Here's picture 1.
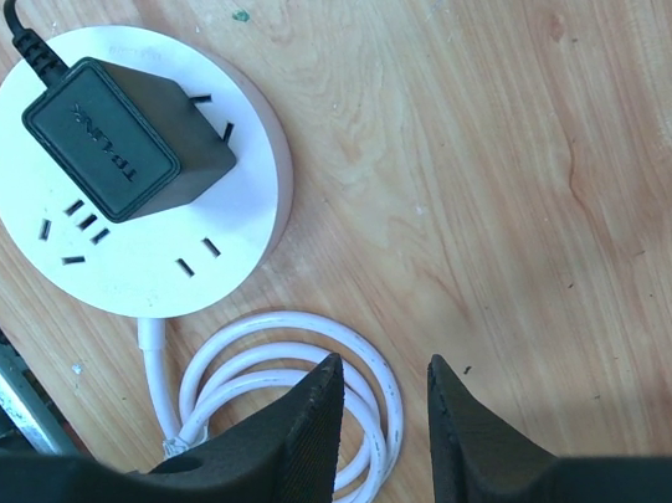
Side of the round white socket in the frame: left.
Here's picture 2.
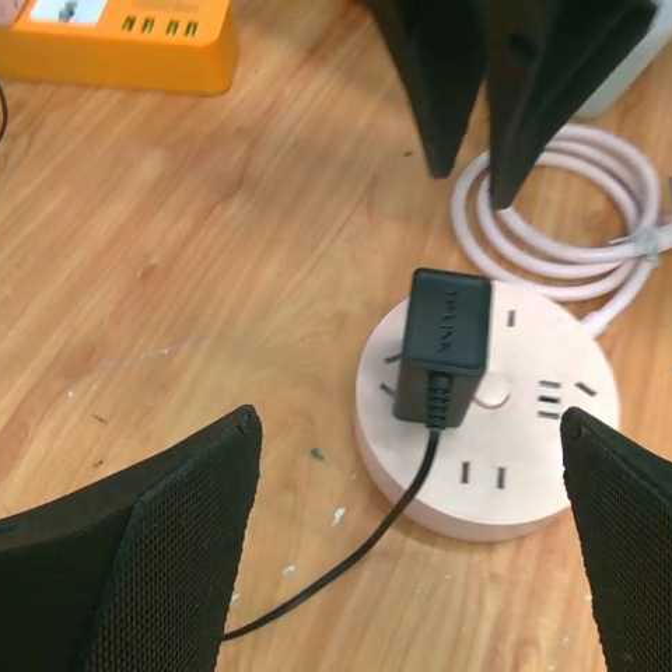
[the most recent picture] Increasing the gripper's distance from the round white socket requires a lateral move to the left.
